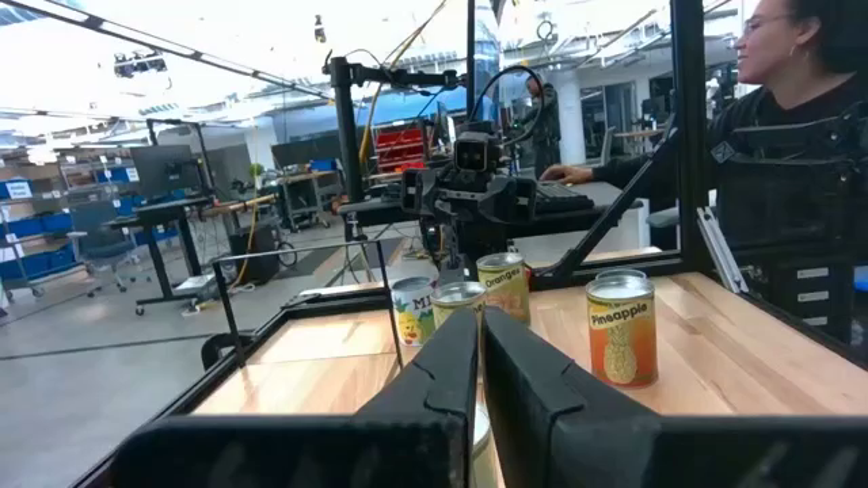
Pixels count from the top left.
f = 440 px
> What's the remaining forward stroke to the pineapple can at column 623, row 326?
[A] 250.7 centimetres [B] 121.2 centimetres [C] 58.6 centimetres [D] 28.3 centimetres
D
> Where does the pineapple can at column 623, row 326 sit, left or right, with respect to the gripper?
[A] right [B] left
A
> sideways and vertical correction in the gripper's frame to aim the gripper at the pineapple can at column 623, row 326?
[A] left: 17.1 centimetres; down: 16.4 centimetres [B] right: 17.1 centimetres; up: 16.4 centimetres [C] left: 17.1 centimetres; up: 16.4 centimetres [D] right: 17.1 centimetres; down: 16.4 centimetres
D
